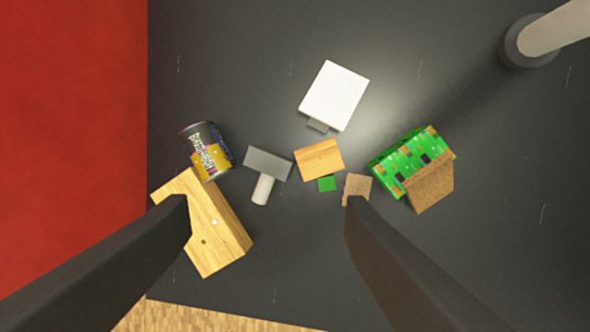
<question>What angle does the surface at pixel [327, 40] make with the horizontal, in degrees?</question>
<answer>0</answer>
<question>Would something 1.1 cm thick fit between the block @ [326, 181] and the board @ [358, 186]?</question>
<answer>yes</answer>
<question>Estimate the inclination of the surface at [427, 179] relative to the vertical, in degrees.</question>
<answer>41</answer>
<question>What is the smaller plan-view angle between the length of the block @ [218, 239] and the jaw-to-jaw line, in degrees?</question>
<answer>57</answer>
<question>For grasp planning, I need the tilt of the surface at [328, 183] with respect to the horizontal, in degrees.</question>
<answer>0</answer>
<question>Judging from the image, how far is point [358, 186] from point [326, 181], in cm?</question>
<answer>6.8</answer>
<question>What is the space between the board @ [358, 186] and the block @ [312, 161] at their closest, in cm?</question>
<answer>1.7</answer>
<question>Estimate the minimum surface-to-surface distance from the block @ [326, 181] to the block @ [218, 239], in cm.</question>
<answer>19.2</answer>
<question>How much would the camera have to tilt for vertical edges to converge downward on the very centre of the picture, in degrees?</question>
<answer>10</answer>
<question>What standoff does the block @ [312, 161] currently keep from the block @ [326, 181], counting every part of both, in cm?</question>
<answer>0.6</answer>
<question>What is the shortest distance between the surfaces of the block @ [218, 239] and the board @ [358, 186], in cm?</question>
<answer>21.4</answer>
